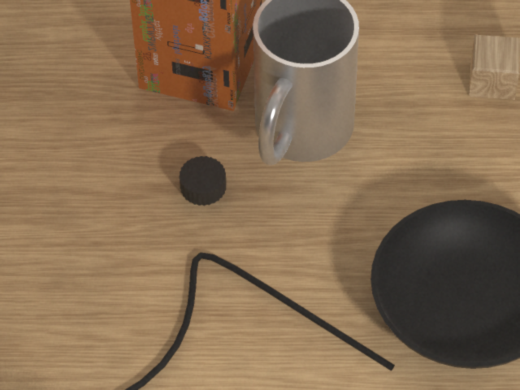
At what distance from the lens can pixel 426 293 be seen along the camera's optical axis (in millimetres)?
1210

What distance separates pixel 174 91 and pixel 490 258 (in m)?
0.251

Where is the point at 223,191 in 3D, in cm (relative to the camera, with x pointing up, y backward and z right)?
(0.2, -125.8, -2.4)

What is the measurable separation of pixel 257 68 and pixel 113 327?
0.193m

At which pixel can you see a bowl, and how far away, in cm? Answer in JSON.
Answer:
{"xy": [452, 283], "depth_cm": 121.4}

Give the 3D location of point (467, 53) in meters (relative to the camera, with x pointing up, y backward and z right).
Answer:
(0.100, -1.328, 0.147)

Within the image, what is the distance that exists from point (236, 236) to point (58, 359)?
0.478 feet

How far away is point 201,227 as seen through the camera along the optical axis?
1.246 metres

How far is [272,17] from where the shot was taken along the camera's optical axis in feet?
4.064

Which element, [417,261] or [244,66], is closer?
[417,261]

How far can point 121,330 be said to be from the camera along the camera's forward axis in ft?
3.942

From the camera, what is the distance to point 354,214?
1.251 meters

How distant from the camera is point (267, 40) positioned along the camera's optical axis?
49.29 inches

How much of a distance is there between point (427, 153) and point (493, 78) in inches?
2.73

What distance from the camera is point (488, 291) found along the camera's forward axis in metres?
1.210

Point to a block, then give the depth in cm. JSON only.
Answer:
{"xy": [495, 67], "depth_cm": 128.0}

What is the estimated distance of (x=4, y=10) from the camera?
1.355 metres

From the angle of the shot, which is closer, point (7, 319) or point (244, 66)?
point (7, 319)
